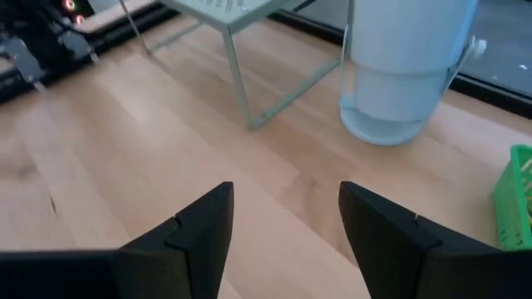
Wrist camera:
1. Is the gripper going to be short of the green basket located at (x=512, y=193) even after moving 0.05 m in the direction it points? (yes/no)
yes
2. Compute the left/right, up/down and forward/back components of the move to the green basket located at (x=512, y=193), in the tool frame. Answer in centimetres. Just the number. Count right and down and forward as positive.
20.5, 6.3, 11.0
